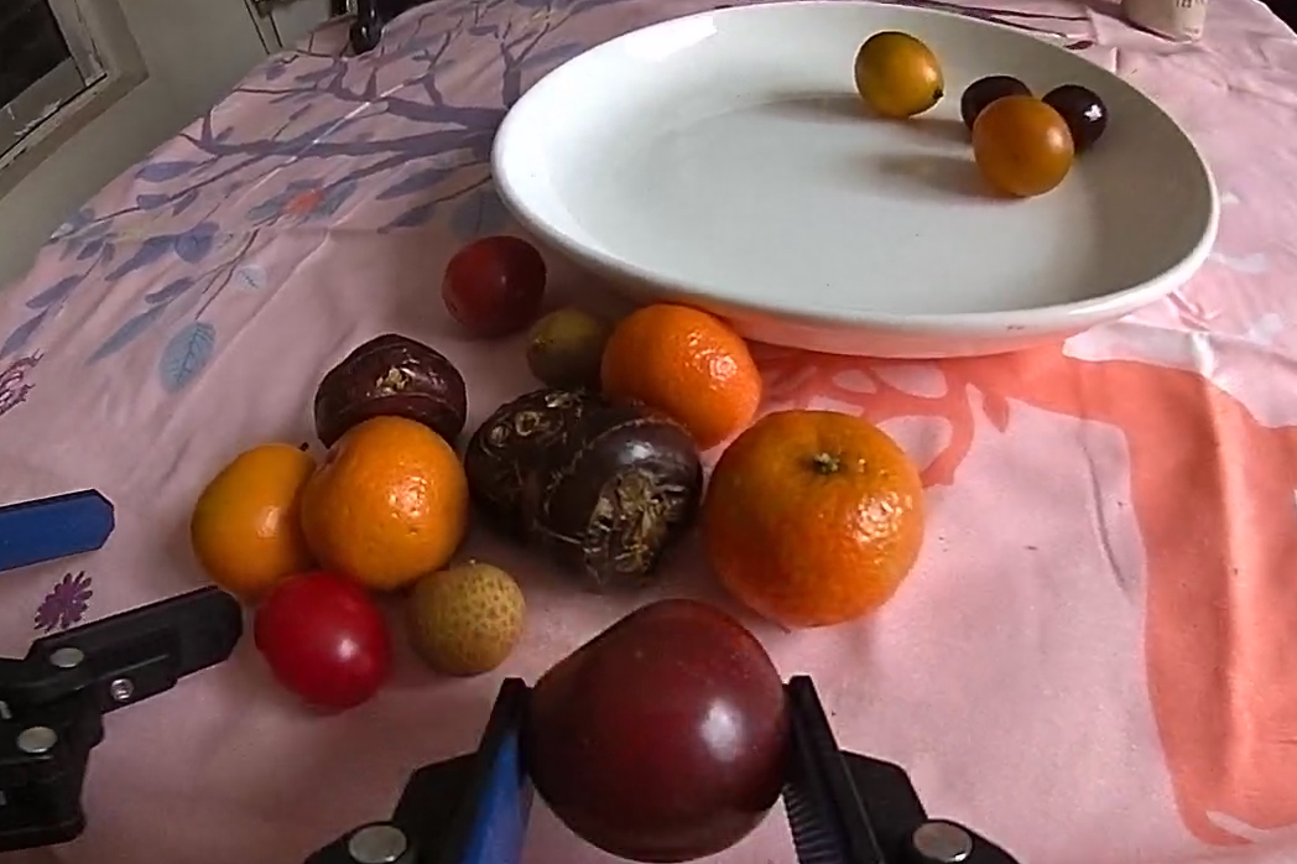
Toward the white plate @ (673, 196): does the dark red plum go closer to the camera or farther from the camera?
Farther.
is a 5 cm opening between the fingers wide enough for the dark red plum?
Yep.
In the image, to move the white plate @ (673, 196) to the dark red plum, is the direction down or up?
Down.
